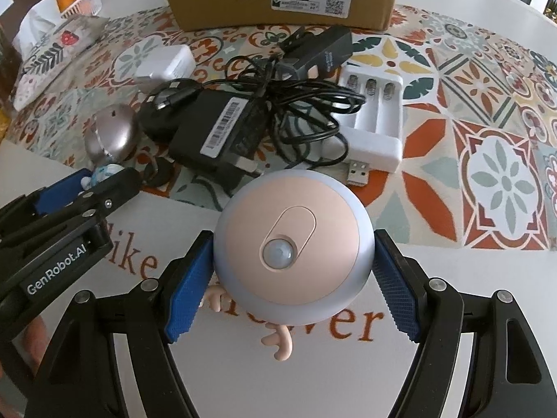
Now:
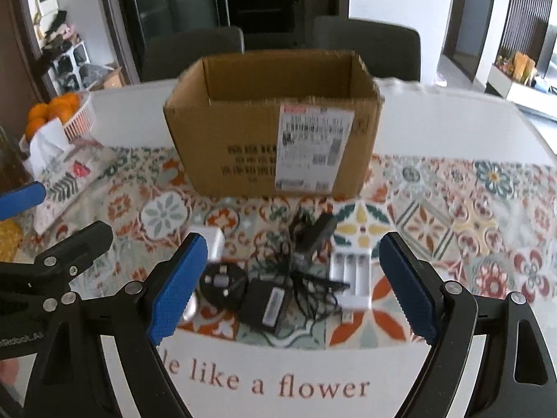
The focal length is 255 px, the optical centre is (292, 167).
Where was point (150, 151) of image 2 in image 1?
[145, 13]
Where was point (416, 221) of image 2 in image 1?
[466, 75]
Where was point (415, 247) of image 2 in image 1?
[467, 102]
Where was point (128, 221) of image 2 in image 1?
[100, 72]
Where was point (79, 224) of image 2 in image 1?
[57, 91]
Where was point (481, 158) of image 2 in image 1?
[536, 51]
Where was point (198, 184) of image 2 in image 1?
[179, 13]
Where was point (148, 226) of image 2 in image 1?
[118, 71]
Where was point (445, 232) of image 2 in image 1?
[504, 98]
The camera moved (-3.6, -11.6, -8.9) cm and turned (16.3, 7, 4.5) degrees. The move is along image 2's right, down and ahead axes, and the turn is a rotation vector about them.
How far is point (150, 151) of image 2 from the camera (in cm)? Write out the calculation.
In image 1: (145, 13)
Lens distortion: too large to triangulate
Depth by eye ≈ 43.4 cm
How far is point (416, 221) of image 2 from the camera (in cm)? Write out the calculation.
In image 1: (466, 75)
Lens distortion: too large to triangulate
Depth by eye ≈ 31.5 cm
